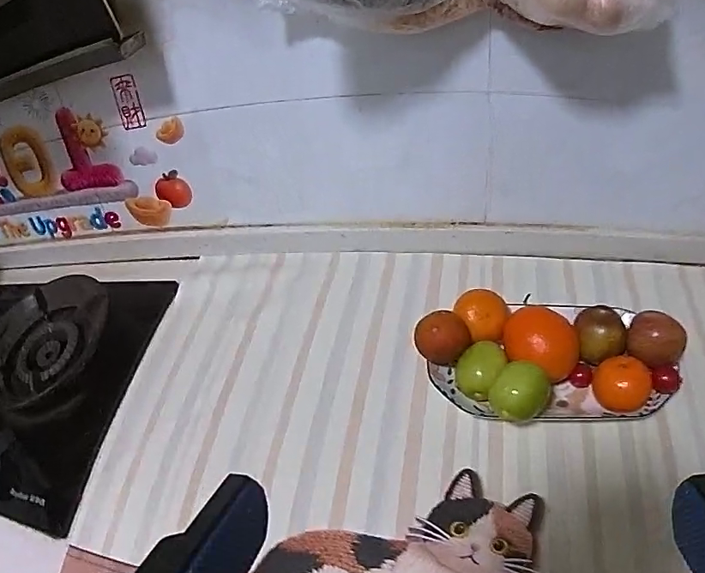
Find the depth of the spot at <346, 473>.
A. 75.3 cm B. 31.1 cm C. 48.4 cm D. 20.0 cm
C.
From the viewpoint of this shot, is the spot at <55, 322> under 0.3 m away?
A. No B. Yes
A.
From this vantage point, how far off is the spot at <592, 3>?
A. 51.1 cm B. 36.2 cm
B.
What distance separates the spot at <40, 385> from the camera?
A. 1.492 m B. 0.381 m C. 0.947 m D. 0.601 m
D.
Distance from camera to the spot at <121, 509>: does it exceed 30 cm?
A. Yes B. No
A.
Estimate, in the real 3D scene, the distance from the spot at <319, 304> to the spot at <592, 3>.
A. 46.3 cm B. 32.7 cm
A.
